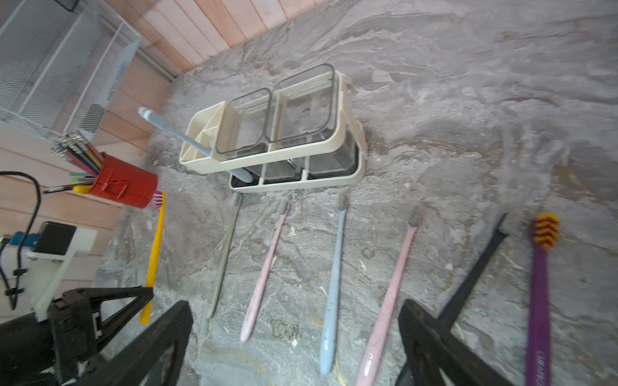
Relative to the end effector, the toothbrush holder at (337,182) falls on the right.
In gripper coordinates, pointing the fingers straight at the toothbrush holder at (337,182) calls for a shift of 2.1in to the right and 1.2in down.
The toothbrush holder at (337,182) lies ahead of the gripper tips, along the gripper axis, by 7.8in.
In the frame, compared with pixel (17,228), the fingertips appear lower.
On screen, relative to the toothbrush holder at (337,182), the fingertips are lower.
